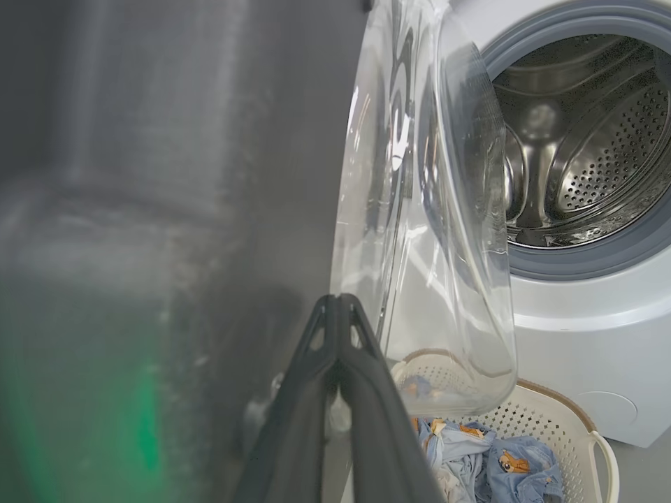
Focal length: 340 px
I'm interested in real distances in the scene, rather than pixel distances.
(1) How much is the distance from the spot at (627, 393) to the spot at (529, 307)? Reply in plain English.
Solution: The straight-line distance between the spot at (627, 393) and the spot at (529, 307) is 0.197 m.
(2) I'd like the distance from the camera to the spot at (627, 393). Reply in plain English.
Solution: Along the camera's viewing axis, the spot at (627, 393) is 0.493 m out.
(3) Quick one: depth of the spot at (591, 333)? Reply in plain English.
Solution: Looking through the camera, the spot at (591, 333) is about 0.466 m away.
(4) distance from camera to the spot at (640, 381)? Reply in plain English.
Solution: The depth of the spot at (640, 381) is 0.475 m.
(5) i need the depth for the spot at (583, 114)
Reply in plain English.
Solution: In camera coordinates, the spot at (583, 114) has a depth of 0.595 m.
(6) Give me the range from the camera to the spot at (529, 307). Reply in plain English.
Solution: Measured from the camera, the spot at (529, 307) is 0.501 m away.
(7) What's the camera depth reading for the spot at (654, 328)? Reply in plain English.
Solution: The depth of the spot at (654, 328) is 0.428 m.
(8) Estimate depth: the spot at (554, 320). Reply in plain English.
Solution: Relative to the camera, the spot at (554, 320) sits at a depth of 0.492 m.
